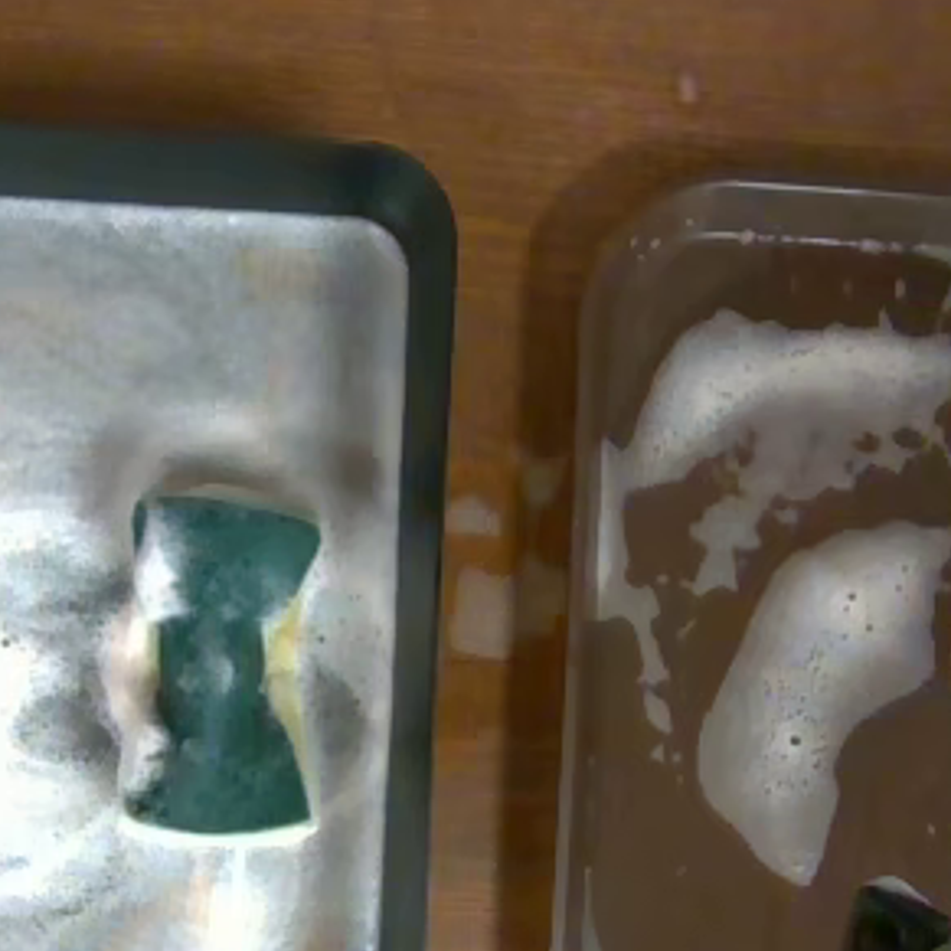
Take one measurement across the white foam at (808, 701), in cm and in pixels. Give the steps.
Actual span ≈ 10.6 cm
Edges: (736, 828), (908, 527)
Apparent span = √((908 - 736)² + (828 - 527)²) = 347 px
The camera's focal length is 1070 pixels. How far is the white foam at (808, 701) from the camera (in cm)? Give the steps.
Distance = focal length × actual span / apparent span = 1070 × 10.6 / 347 = 32.7 cm
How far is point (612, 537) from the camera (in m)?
0.320
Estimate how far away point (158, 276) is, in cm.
31.2
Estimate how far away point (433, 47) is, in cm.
32.2
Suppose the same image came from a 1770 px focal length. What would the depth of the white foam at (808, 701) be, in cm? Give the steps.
Distance = focal length × actual span / apparent span = 1770 × 10.6 / 347 = 54.1 cm
